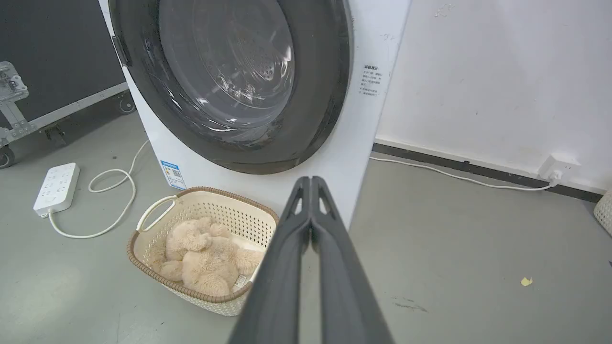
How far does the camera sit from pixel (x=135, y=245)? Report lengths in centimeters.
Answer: Looks like 48.6 cm.
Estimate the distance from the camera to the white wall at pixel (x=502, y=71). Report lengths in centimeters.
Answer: Its depth is about 72.3 cm.
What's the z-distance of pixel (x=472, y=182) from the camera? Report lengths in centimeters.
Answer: Pixel (x=472, y=182) sits about 91.2 cm away.
